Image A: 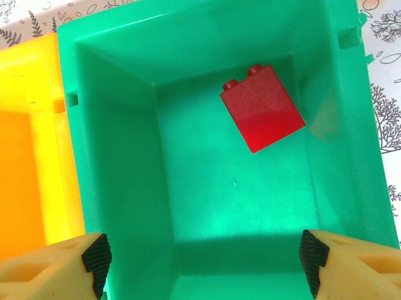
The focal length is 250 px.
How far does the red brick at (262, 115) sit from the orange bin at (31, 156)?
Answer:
193 mm
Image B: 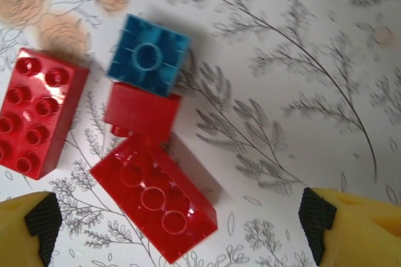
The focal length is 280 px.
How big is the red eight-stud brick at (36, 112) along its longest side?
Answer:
62 mm
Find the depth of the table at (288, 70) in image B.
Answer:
148 mm
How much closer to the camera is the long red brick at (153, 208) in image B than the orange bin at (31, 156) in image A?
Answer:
66 mm
